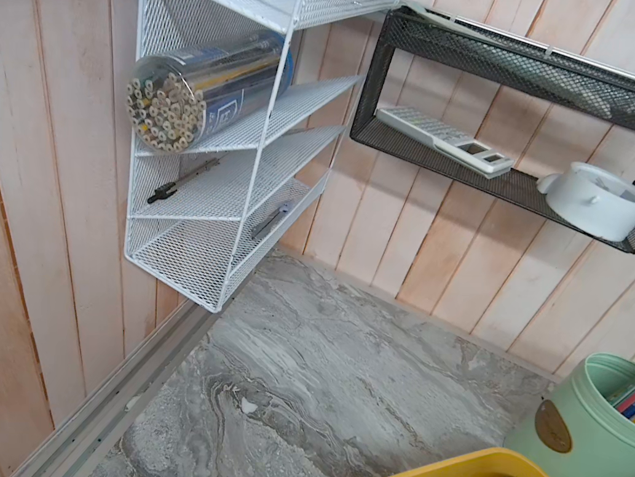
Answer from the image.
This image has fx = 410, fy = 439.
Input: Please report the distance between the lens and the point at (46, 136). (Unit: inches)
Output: 13.0 inches
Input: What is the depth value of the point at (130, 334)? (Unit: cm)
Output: 51.0 centimetres
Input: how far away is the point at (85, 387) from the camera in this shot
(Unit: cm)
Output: 51.2 centimetres
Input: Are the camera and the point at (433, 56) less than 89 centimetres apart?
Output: yep
